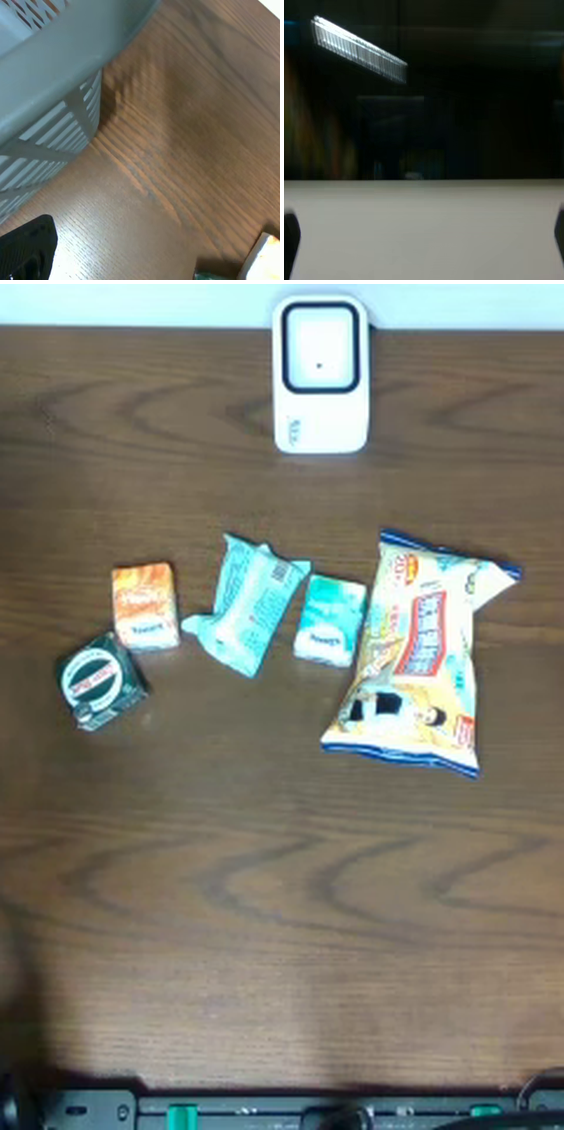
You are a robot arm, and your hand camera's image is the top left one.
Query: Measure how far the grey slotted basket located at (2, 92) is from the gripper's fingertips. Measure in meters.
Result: Roughly 0.074m
